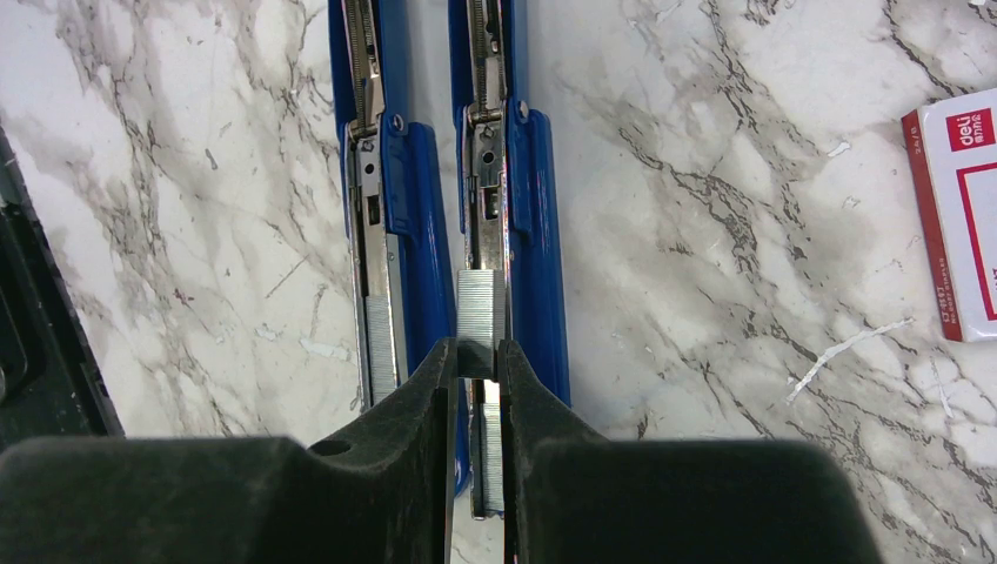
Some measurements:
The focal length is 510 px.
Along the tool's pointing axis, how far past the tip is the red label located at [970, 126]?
Along where the gripper points, the separation between its tips and the red label located at [970, 126] is 4.2 cm.
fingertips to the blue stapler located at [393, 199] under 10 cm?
Yes.
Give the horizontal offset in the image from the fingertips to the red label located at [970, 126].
Compared with the fingertips, the red label located at [970, 126] sits off to the side by 13.6 cm right.
